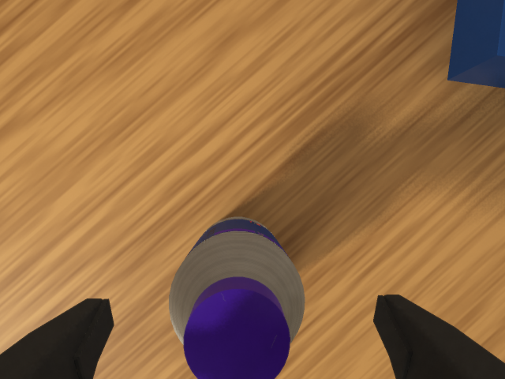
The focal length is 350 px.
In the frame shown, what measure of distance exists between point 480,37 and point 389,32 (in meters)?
0.05

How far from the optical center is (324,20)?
0.21 m

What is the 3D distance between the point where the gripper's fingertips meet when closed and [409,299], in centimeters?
13.5

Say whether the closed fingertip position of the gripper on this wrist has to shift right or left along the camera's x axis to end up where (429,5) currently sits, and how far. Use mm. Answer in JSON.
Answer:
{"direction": "right", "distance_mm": 108}

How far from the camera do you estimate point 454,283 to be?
0.21 metres

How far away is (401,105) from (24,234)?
0.759 ft

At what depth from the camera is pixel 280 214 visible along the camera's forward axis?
8.11 inches

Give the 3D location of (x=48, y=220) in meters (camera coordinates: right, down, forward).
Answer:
(-0.117, 0.017, 0.201)

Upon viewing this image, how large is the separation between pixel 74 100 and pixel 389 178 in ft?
0.62

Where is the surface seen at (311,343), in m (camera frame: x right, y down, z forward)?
(0.035, 0.091, 0.208)

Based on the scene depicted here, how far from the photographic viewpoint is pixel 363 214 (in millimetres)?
208

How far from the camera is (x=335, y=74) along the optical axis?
206mm

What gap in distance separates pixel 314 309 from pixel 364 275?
0.04 meters

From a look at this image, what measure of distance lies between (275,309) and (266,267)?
2.3 centimetres

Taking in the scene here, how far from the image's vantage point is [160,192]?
203mm

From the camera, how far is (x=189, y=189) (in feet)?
0.67

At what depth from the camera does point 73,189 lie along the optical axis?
0.659 feet

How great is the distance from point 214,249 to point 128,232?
0.315ft

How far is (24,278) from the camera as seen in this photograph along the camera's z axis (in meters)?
0.20

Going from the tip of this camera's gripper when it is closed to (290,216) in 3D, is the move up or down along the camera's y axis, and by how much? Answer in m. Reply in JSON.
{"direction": "up", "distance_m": 0.025}

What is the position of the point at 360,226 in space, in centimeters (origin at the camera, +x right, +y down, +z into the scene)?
(6.4, 2.2, 20.8)

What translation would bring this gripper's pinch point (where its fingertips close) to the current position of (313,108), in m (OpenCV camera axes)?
(0.038, -0.088, 0.088)
